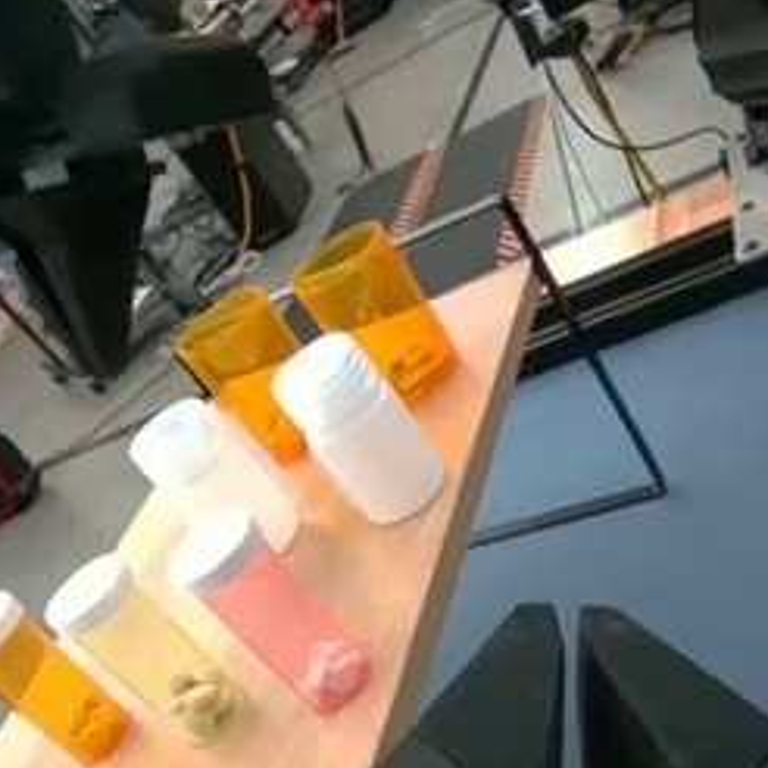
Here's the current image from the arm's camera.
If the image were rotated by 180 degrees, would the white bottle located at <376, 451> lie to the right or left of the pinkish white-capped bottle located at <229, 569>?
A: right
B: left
B
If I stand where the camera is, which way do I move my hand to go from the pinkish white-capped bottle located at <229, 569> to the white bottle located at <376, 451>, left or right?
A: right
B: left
A
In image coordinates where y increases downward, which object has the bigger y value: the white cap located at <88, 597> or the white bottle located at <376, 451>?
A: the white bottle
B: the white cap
B
